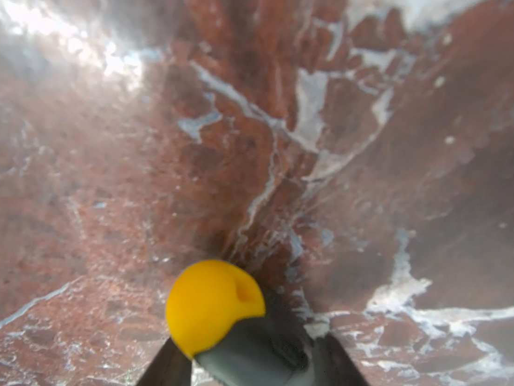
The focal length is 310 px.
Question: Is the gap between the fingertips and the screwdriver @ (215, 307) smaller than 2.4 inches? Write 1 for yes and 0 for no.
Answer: 1

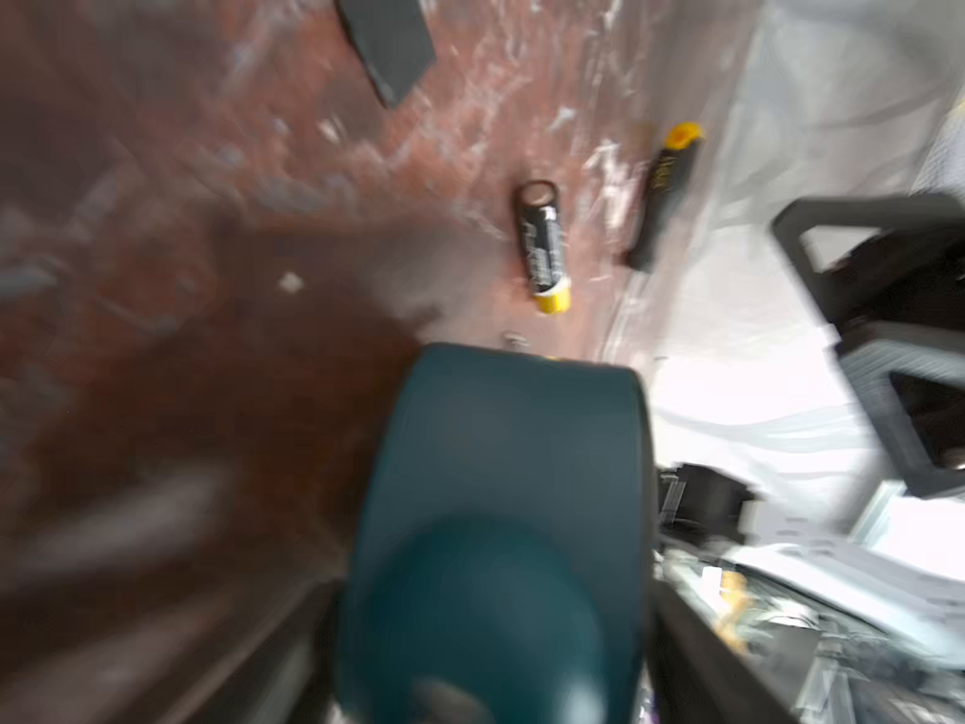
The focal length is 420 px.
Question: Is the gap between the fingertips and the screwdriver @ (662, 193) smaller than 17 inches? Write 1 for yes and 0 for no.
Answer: 1

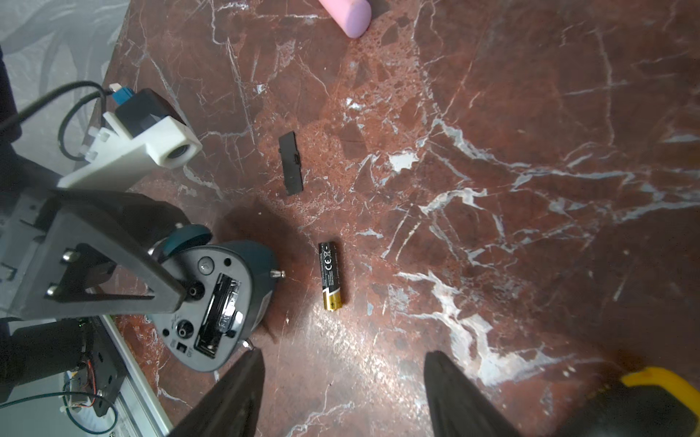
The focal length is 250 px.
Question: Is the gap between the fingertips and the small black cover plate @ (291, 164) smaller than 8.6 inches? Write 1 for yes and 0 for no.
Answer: 1

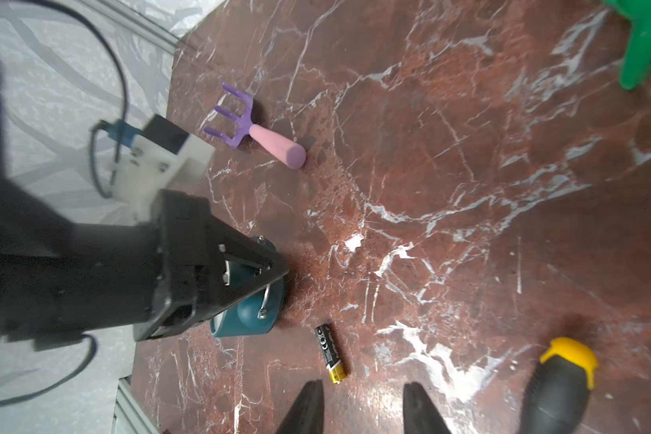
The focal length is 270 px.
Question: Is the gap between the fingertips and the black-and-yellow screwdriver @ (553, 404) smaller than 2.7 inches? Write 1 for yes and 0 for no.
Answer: 0

